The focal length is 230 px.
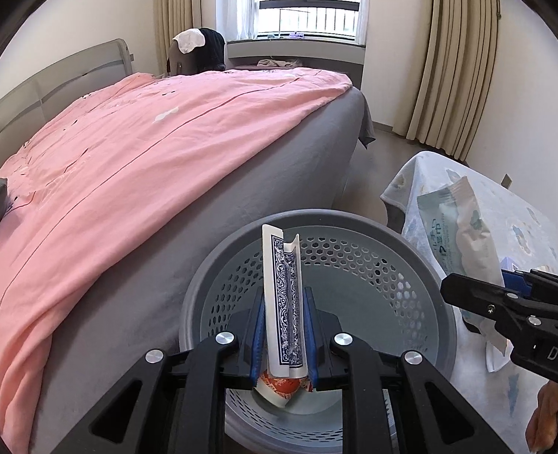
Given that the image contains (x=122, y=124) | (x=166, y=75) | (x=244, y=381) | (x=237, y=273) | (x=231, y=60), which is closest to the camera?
(x=244, y=381)

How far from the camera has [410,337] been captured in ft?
0.711

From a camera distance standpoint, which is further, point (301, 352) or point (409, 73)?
point (409, 73)

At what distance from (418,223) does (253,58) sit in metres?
2.468

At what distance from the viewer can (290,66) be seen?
182.9 cm

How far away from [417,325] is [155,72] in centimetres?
294.2

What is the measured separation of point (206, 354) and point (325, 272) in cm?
27.6

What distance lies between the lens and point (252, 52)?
187.6 centimetres

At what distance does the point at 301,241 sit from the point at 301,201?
0.120m

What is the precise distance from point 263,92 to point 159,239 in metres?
0.426

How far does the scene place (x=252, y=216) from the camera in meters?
0.287

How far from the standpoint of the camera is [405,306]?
239 millimetres

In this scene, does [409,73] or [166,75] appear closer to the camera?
[409,73]

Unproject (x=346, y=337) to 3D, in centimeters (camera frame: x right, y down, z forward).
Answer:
(2.4, 4.0, 7.3)

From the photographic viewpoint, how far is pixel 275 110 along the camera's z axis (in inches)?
16.89

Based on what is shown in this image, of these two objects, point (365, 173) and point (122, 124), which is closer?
point (122, 124)

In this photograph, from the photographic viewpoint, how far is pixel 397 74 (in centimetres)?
138.0

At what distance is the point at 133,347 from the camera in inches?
5.94

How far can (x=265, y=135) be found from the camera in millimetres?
353

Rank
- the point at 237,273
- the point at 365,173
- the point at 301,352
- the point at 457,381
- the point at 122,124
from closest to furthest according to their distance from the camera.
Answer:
1. the point at 301,352
2. the point at 457,381
3. the point at 237,273
4. the point at 122,124
5. the point at 365,173

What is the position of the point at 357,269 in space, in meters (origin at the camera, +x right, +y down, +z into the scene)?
(0.109, 0.058, 0.298)

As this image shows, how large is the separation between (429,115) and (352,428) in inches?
80.27

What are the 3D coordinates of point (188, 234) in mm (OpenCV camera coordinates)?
(-100, 7, 237)
